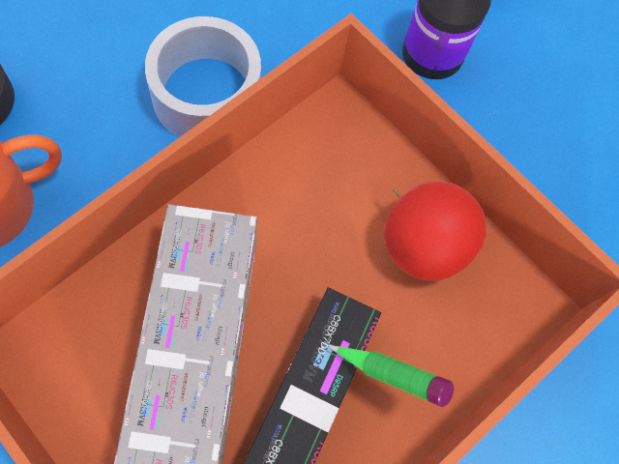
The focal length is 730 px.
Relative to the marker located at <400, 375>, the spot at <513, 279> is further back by 11.9 centimeters.
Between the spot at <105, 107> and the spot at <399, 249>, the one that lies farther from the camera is the spot at <105, 107>.
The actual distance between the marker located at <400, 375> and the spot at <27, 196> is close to 32.7 centimeters.
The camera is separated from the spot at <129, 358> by 55.3 centimeters.
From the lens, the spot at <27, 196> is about 57.7 centimeters away.
